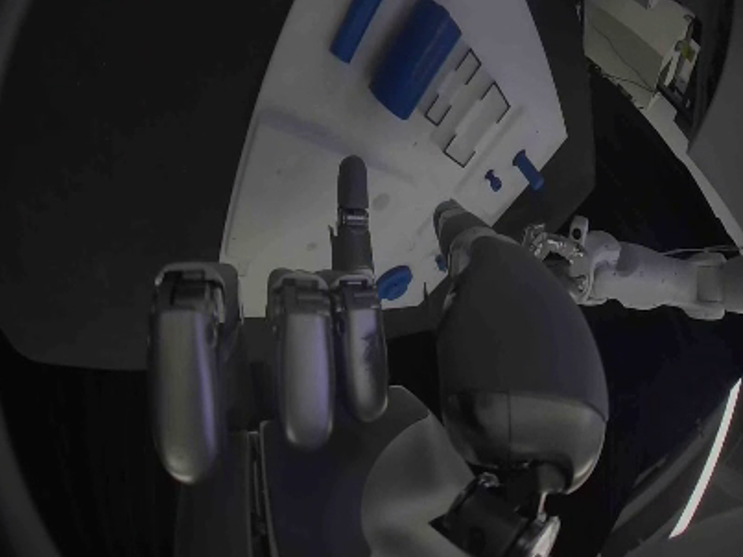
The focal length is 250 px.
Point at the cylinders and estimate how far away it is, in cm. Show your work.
Location: (413, 47)
Endpoints: (384, 103), (443, 10)
Apparent span = √((443 - 384)² + (103 - 10)²) = 110 px
Physical span ≈ 5.9 cm
Depth = focal length × physical span / apparent span = 250 × 5.9 / 110 = 13.4 cm
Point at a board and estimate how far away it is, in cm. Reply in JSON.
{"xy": [347, 117], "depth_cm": 17.0}
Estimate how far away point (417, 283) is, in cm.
42.4
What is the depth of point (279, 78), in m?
0.130
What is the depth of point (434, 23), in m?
0.119
